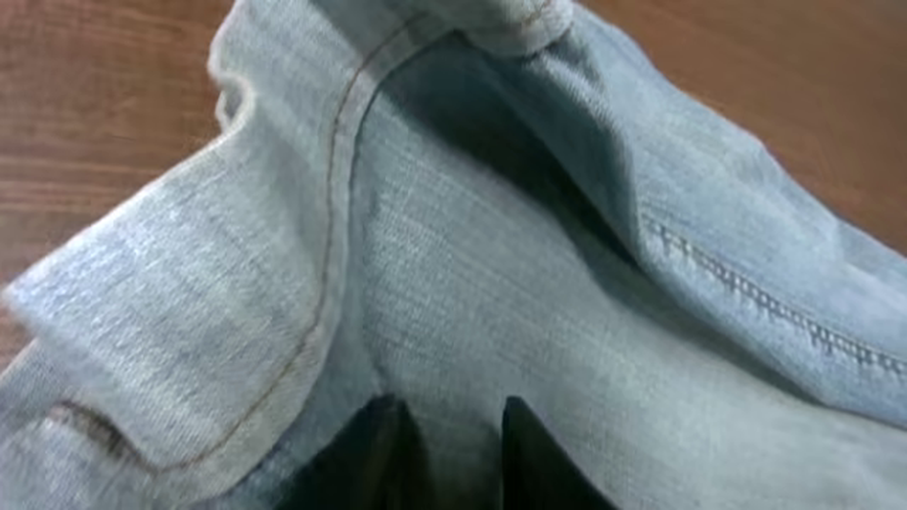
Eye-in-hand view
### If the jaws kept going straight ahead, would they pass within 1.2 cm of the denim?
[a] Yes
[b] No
[b]

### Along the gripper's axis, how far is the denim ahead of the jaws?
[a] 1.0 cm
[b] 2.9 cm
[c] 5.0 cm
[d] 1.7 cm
[c]

